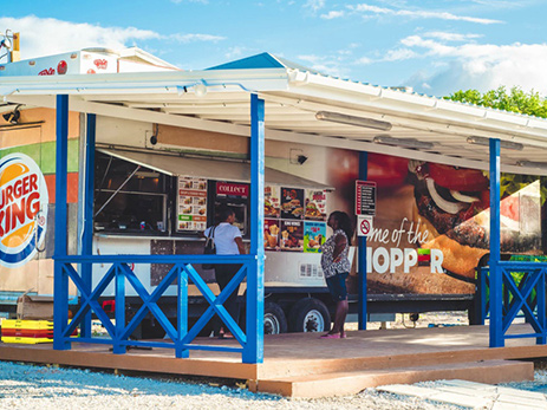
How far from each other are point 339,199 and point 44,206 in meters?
4.11

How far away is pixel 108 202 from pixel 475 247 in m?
6.71

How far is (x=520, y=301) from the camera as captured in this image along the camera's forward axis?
9.89m

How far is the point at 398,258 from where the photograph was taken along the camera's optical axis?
1312 centimetres

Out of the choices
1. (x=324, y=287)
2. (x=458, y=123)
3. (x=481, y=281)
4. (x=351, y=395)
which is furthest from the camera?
(x=481, y=281)

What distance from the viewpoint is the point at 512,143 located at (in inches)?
422

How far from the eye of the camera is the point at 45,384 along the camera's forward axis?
26.0 ft

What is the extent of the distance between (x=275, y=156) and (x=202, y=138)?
3.96 ft

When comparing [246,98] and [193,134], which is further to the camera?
[193,134]

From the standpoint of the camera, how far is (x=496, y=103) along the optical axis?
43374 mm

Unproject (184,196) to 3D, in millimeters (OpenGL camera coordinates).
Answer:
(-1067, 100, -10795)

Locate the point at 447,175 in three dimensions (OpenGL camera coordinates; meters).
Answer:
(2.71, 0.46, -13.84)

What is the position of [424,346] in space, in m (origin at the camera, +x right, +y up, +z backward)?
(1.67, -1.57, -9.81)

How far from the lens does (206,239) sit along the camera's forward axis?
35.5 ft

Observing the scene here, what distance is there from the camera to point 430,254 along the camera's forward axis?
1364 cm

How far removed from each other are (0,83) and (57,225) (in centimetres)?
157

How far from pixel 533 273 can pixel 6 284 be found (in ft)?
20.3

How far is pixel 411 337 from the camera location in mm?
11101

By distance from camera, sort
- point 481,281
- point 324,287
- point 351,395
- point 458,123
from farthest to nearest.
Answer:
point 481,281 > point 324,287 > point 458,123 > point 351,395

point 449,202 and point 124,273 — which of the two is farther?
point 449,202

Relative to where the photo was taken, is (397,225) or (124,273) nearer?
(124,273)

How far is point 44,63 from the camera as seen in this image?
10.2 m

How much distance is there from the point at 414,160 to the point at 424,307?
2275mm
